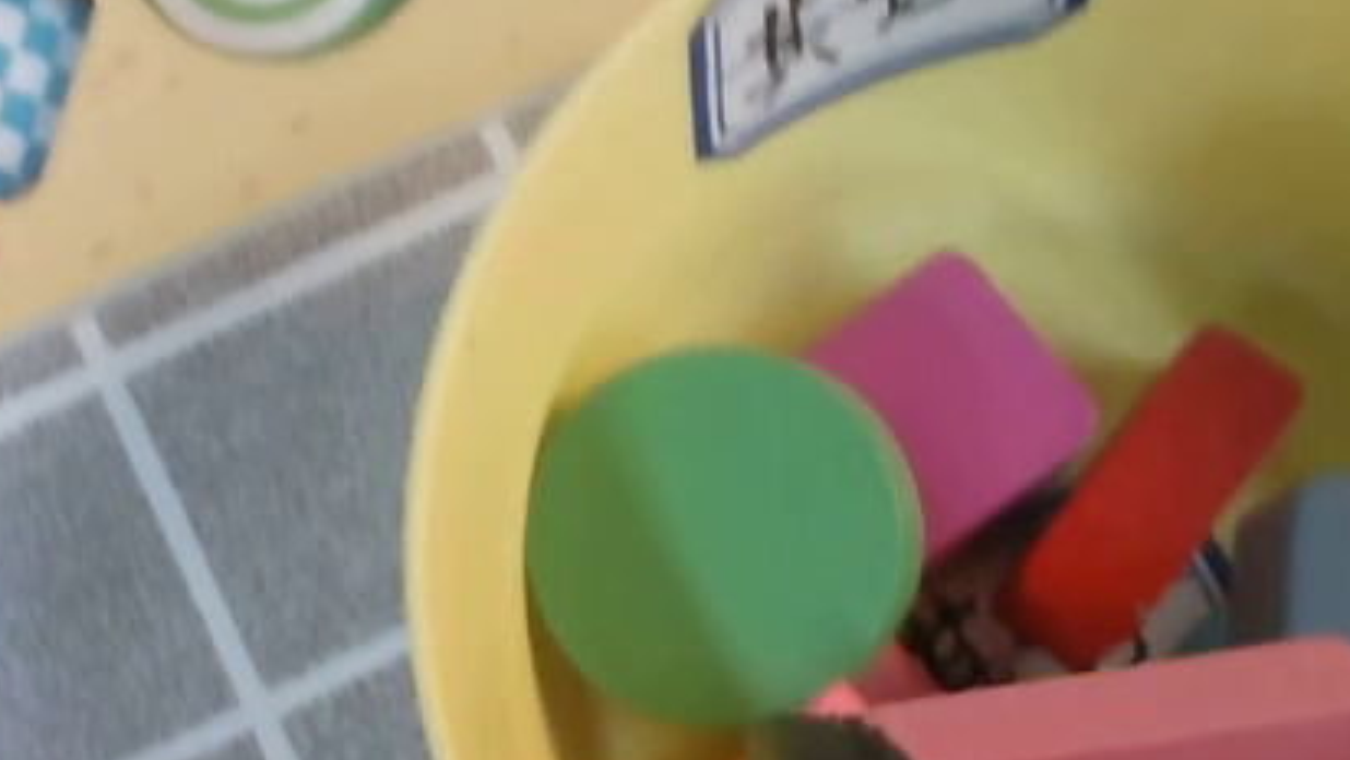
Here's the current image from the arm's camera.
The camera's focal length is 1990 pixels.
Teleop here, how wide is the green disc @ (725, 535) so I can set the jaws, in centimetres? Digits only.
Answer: 3.3
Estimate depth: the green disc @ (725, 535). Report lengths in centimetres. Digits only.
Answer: 16.7
